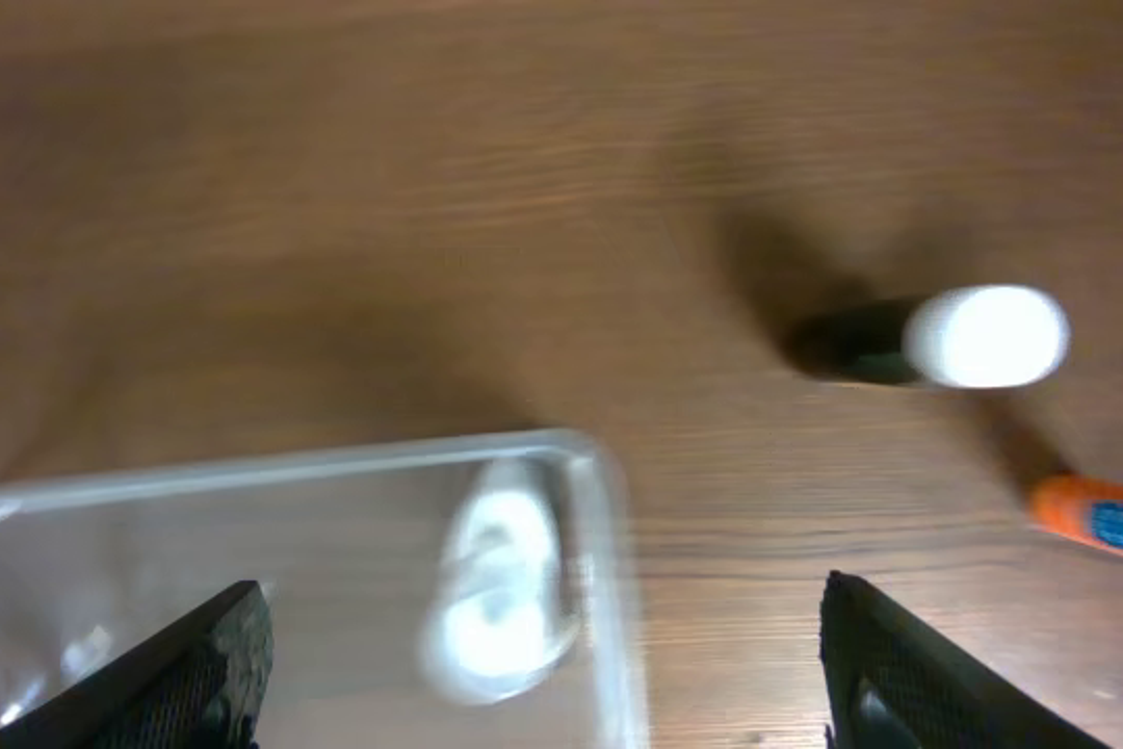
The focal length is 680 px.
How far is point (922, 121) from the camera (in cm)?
30.0
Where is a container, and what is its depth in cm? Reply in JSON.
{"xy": [23, 579], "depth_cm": 32.2}
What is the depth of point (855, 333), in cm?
25.0
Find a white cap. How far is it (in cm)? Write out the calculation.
Location: (986, 331)
Edge pixels: (985, 286), (985, 388)
Apparent size = 388 - 286 = 102 px
Actual size ≈ 3.0 cm
Depth = focal length * actual size / apparent size = 680 * 3.0 / 102 = 20.0 cm
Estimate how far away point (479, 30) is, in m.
0.309
